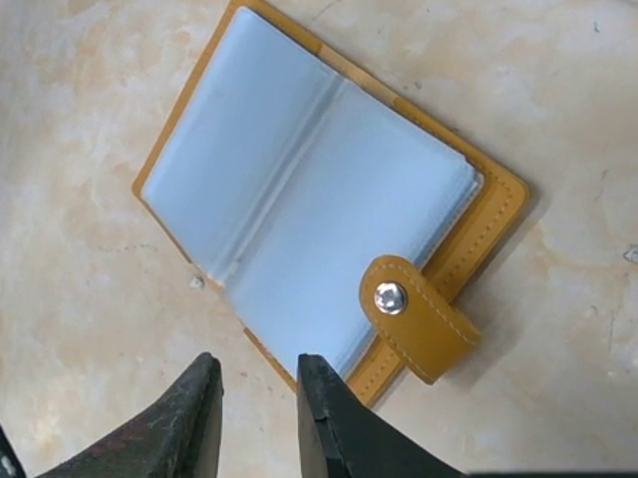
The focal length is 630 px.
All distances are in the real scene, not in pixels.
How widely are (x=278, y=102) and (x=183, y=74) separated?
75 mm

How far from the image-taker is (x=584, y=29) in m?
0.187

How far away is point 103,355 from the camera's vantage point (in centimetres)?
30.5

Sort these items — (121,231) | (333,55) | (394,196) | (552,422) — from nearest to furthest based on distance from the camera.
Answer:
1. (552,422)
2. (394,196)
3. (333,55)
4. (121,231)

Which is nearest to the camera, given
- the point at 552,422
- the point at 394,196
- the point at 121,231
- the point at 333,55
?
the point at 552,422

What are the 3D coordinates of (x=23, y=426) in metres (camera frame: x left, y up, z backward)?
(0.169, -0.107, -0.343)

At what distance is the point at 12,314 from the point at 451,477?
352 mm

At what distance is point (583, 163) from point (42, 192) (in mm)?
295

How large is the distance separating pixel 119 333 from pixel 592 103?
225mm

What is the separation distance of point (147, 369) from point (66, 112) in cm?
16.4

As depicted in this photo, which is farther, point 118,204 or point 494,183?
point 118,204

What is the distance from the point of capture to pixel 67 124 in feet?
1.152

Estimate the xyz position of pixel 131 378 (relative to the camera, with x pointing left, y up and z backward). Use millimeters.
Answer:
(89, -66, -289)

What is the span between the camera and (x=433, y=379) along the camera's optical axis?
0.610 feet

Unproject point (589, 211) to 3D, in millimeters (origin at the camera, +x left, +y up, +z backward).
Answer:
(-74, 7, -179)

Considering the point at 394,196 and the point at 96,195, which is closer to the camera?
the point at 394,196

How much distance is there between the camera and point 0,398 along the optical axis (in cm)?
36.3

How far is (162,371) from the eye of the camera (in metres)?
0.277

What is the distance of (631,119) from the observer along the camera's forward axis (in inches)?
6.93

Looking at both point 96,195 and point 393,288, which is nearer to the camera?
point 393,288

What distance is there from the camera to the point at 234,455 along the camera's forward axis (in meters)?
0.244

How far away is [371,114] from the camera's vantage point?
0.704 feet

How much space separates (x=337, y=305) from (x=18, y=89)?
29.4 cm
